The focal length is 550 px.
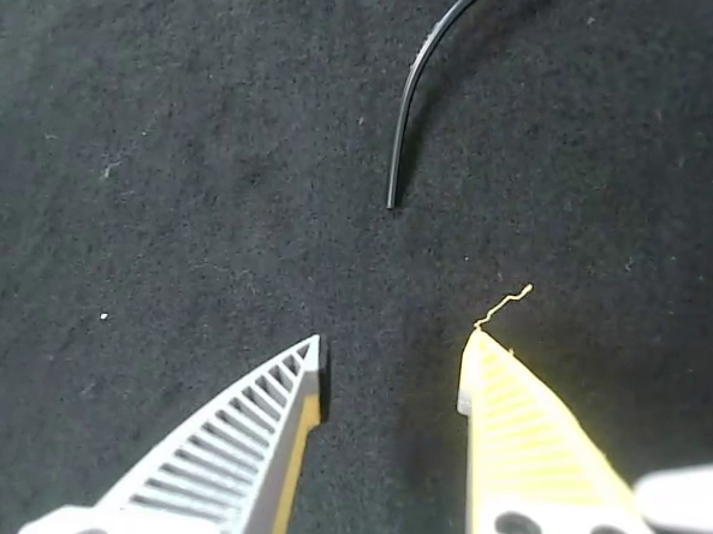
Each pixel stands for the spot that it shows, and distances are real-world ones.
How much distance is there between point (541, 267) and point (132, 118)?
151mm

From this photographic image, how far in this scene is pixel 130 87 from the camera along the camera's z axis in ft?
0.667

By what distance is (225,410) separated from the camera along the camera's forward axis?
104mm

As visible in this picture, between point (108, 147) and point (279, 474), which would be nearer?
point (279, 474)

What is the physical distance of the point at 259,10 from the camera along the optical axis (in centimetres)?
19.7

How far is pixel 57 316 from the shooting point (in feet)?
0.616

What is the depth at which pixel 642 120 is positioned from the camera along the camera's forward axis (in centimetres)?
15.2

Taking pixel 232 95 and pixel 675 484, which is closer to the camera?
pixel 675 484

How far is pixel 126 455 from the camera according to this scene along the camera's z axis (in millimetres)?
169

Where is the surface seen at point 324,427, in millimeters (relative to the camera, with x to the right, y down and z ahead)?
(-9, 46, 155)

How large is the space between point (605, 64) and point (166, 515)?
0.520ft

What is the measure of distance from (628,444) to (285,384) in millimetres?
86

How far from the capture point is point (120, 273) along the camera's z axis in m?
0.185

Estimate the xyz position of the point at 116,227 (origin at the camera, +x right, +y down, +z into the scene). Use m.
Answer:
(-0.084, -0.014, 0.190)

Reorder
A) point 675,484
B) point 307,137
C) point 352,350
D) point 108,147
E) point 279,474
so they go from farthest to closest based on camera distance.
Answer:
point 108,147 > point 307,137 > point 352,350 > point 675,484 > point 279,474

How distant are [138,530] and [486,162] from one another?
0.423 ft

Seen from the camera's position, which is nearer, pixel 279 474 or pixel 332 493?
pixel 279 474

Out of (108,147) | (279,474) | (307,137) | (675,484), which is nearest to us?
(279,474)

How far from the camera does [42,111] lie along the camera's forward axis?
8.34 inches

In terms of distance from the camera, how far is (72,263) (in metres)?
0.191

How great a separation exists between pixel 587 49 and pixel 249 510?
15.3 centimetres

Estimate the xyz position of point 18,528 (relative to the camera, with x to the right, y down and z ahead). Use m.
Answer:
(-0.108, 0.083, 0.173)

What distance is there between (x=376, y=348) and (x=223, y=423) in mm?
64
